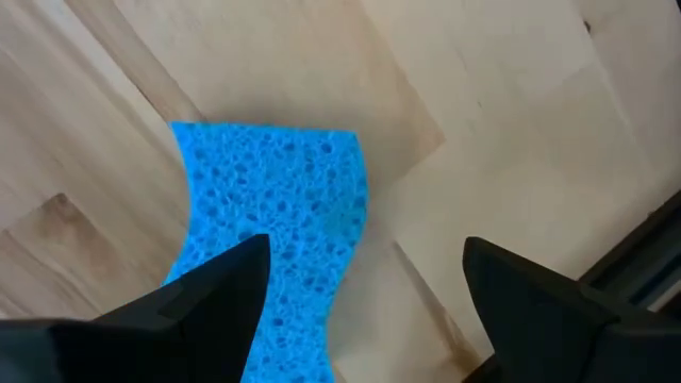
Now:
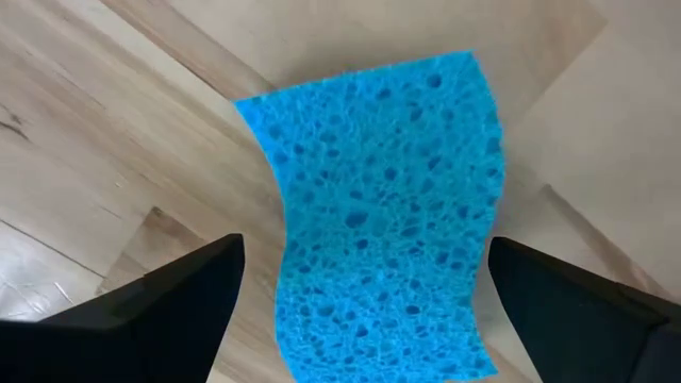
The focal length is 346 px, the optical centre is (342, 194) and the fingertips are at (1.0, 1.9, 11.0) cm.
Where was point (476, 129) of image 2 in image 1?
[349, 187]
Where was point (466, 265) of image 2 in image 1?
[326, 290]
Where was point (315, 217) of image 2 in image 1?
[214, 228]
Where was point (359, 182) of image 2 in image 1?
[256, 208]
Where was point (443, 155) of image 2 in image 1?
[323, 201]
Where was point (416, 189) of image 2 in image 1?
[299, 223]
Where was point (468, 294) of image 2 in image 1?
[324, 314]
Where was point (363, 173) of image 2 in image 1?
[261, 202]
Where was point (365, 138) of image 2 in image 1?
[268, 176]
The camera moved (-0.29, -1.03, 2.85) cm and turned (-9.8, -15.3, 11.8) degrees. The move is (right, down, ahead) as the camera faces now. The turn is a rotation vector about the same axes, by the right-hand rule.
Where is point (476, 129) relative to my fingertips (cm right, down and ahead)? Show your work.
Match in image 1: (349, 187)
Lens distortion: small
With the camera's turn undone = (349, 187) rotated by (9.8, 15.3, -11.8) degrees = (437, 114)
Disparity in x = 437 - 476 = -39 px
Pixels from centre = 437 - 342 = 95 px
Depth = (focal length · move right - pixels from centre · move ahead) / disparity = (346 · (-0.29) - 95 · 2.85) / (-39) = (-100.34 - 270.75) / (-39) = -371.09 / (-39) = 9.5 cm
Right of the camera = (x - centre x) · depth / focal length = (476 - 342) · 9.5 / 346 = 3.7 cm
Down from the camera = (y - centre y) · depth / focal length = (129 - 194) · 9.5 / 346 = -1.8 cm
Offset = (right, down, depth) - fingertips = (3.7, -1.8, 9.5) - (1.0, 1.9, 11.0) = (2.7, -3.7, -1.5) cm
Would closing now pinch that exact spot? no
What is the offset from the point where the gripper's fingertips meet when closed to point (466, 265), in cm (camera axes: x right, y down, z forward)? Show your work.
Match in image 1: (326, 290)
Lens distortion: small
With the camera's turn undone = (326, 290) rotated by (9.8, 15.3, -11.8) degrees = (432, 222)
Disparity in y = 222 - 265 = -43 px
Pixels from centre = 222 - 194 = 28 px
Depth = (focal length · move down - pixels from centre · move ahead) / disparity = (346 · (-1.03) - 28 · 2.85) / (-43) = (-356.38 - 79.8) / (-43) = -436.18 / (-43) = 10.1 cm
Right of the camera = (x - centre x) · depth / focal length = (466 - 342) · 10.1 / 346 = 3.6 cm
Down from the camera = (y - centre y) · depth / focal length = (265 - 194) · 10.1 / 346 = 2.1 cm
Offset = (right, down, depth) - fingertips = (3.6, 2.1, 10.1) - (1.0, 1.9, 11.0) = (2.6, 0.2, -0.9) cm
Would closing now pinch that exact spot? maybe
